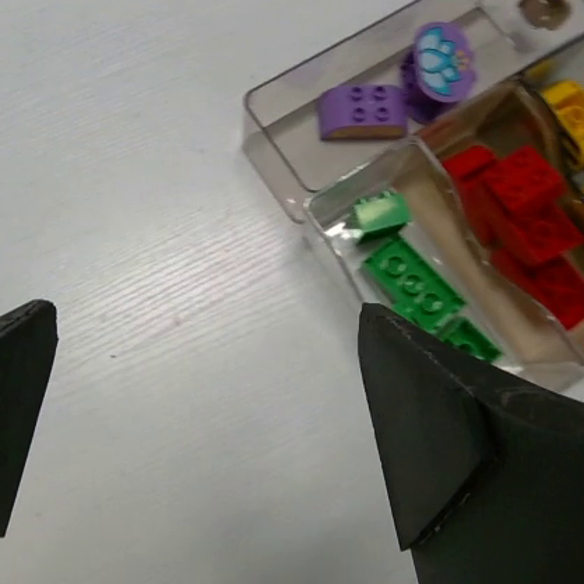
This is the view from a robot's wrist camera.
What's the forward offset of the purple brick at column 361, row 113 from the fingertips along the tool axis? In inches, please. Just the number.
9.1

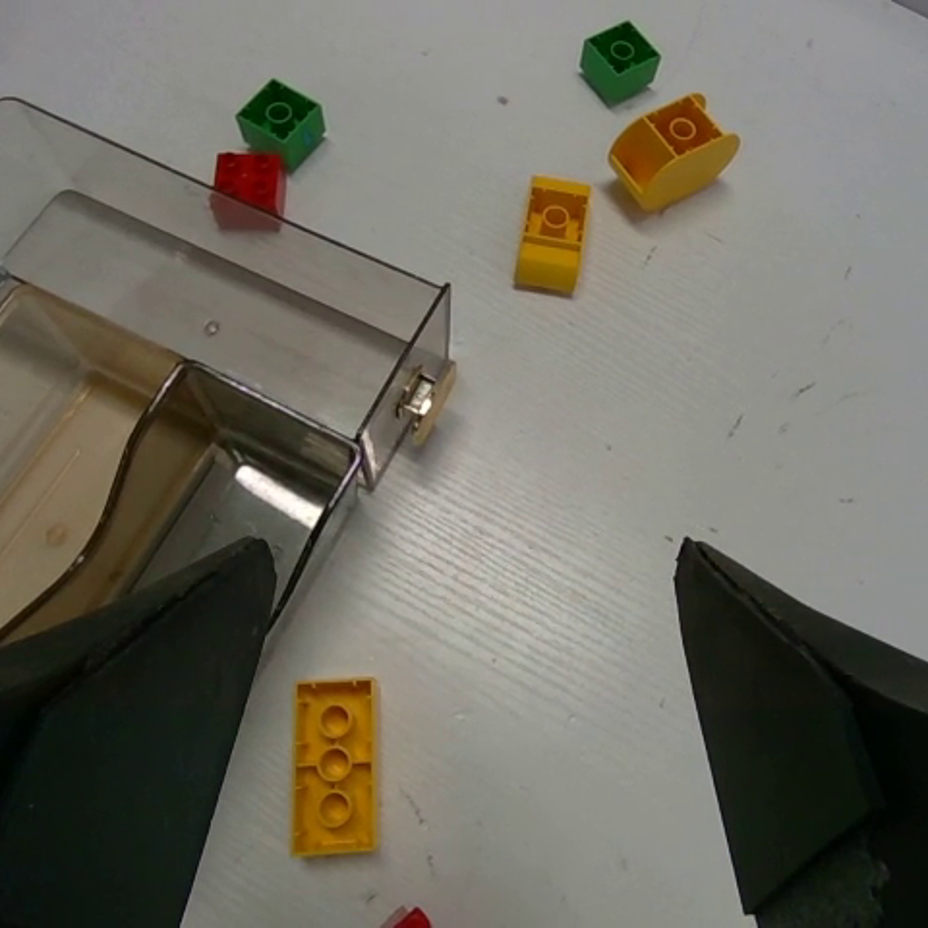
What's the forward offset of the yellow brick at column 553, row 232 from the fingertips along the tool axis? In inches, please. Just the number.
10.2

